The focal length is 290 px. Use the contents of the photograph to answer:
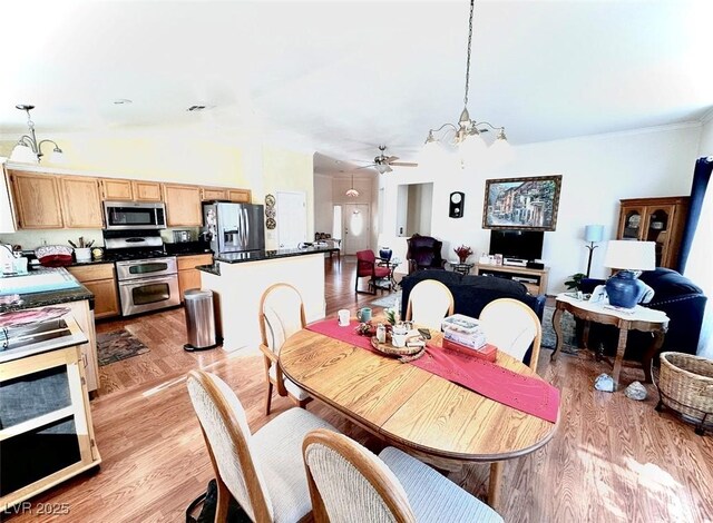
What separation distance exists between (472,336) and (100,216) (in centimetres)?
495

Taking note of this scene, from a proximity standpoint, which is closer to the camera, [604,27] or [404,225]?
[604,27]

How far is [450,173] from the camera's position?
6316 millimetres

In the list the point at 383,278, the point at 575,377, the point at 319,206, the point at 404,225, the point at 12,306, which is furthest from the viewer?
the point at 319,206

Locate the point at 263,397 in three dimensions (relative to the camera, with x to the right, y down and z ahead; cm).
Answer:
(-76, 112, 240)

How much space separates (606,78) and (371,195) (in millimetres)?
7866

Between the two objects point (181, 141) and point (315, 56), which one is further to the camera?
point (181, 141)

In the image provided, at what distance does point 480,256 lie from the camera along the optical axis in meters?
6.15

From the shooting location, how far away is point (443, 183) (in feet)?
21.4

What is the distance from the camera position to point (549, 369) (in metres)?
2.91

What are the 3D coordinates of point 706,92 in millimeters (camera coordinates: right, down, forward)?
(3679, -1772, 3064)

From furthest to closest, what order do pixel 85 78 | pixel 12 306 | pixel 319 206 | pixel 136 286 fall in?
pixel 319 206 > pixel 136 286 > pixel 85 78 > pixel 12 306

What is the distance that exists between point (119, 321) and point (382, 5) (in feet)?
15.6

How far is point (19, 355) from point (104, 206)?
3.53 m

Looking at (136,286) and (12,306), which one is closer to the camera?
(12,306)

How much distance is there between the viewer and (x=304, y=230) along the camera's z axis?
610cm

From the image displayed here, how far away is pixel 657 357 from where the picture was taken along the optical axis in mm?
2977

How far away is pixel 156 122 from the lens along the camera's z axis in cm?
388

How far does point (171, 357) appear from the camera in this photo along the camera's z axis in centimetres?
303

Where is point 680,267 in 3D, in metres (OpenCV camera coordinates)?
(4.25, 0.08, 3.83)

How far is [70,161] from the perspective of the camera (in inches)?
157

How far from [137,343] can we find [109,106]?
2566mm

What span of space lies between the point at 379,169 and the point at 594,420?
406 centimetres
